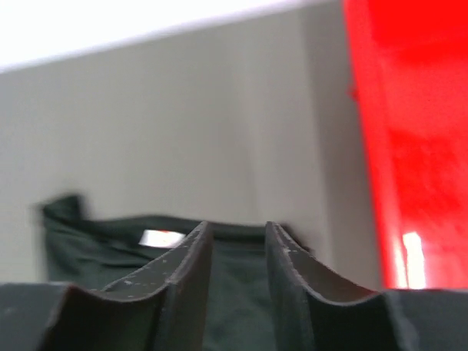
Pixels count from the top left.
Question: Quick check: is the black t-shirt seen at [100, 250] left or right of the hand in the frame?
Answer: left

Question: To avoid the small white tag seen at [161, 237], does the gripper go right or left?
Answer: right

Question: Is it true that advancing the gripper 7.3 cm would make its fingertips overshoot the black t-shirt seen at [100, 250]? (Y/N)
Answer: Y

